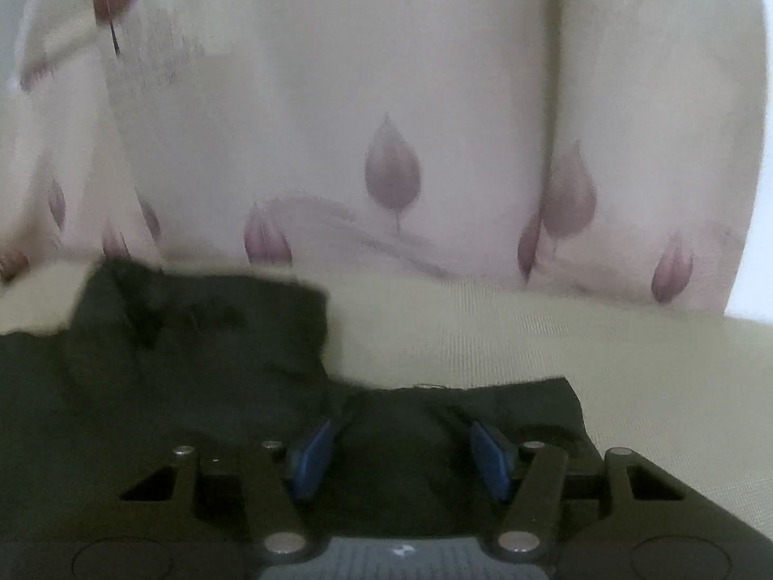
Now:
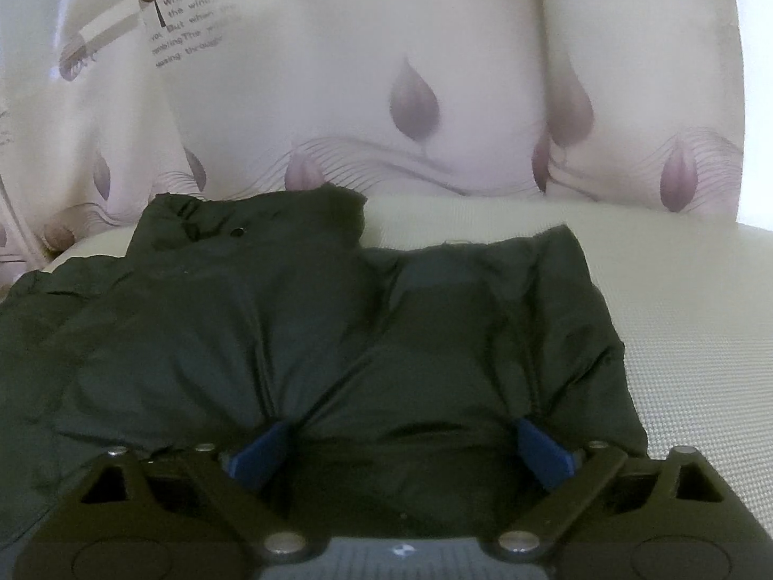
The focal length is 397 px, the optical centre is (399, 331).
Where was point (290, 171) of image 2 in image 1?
[250, 230]
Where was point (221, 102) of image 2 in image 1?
[177, 147]
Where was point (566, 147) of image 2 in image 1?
[559, 237]
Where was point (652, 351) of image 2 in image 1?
hidden
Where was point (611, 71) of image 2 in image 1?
[624, 159]
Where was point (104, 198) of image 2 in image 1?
[59, 227]
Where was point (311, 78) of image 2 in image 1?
[278, 130]
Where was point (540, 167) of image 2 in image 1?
[526, 254]
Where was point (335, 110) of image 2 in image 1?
[302, 169]
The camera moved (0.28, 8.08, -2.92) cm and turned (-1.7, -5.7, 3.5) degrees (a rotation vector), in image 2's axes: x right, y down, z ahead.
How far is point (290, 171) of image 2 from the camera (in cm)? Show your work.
In image 1: (250, 230)
Lens distortion: too large to triangulate
Depth ≈ 43.4 cm
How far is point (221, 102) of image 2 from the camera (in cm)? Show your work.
In image 1: (177, 147)
Lens distortion: too large to triangulate
Depth ≈ 36.1 cm
